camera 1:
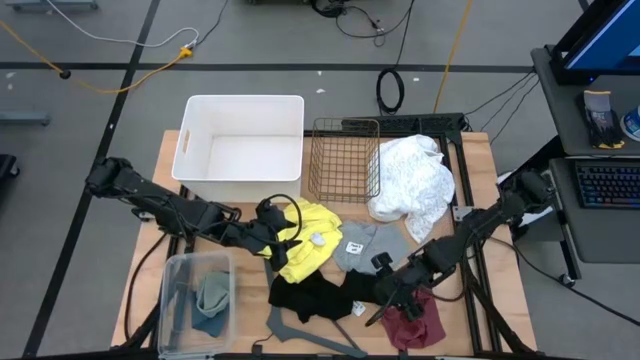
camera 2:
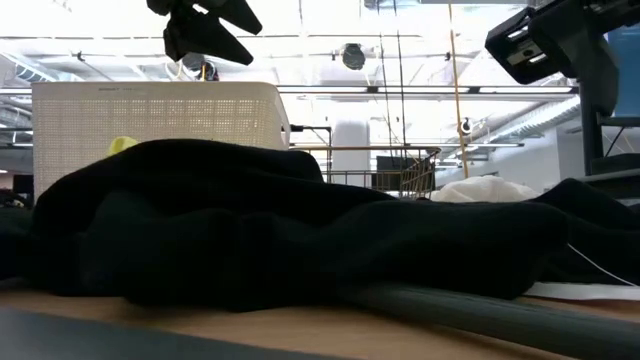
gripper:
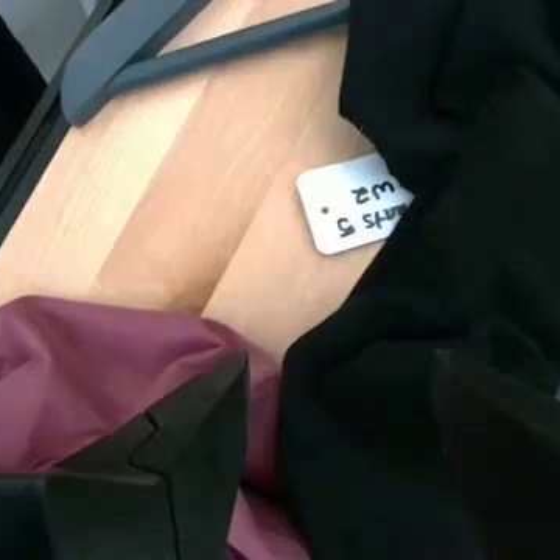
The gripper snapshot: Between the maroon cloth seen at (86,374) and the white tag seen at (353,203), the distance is 12.3 centimetres.
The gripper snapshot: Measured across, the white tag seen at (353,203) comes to 4.1 centimetres.
